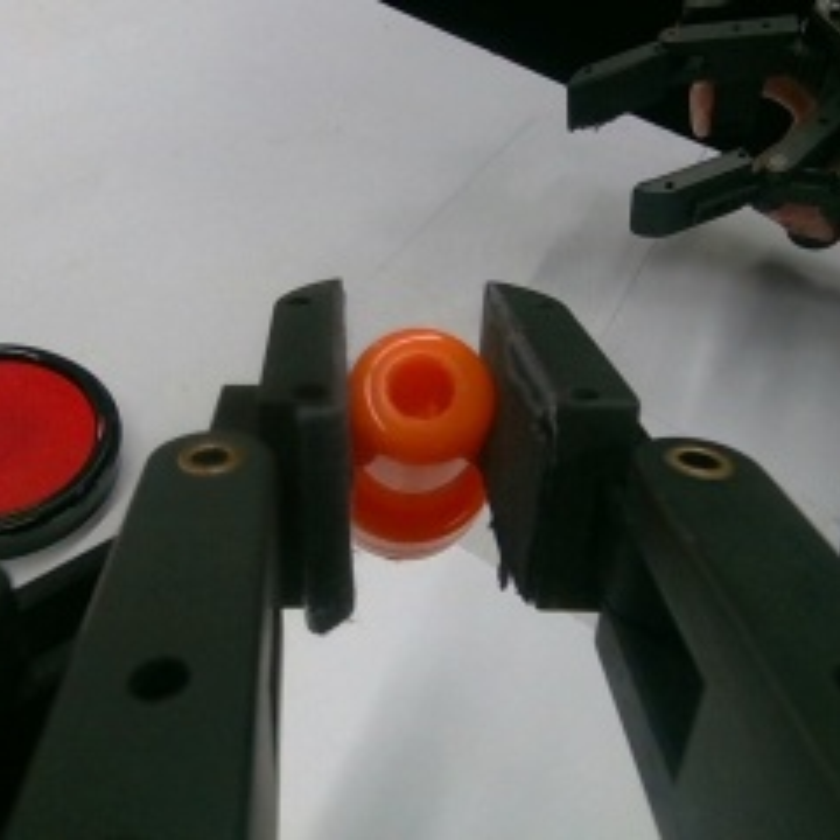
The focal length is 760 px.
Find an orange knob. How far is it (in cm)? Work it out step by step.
Pixel: (418, 376)
Endpoints: (421, 330), (421, 554)
Span in pixels = 554 - 330 = 224 px
Real span ≈ 3.1 cm
Depth = focal length · real span / span in pixels = 760 · 3.1 / 224 = 10.5 cm
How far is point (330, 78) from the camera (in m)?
0.416
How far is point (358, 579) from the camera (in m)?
0.216
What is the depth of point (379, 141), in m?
0.383
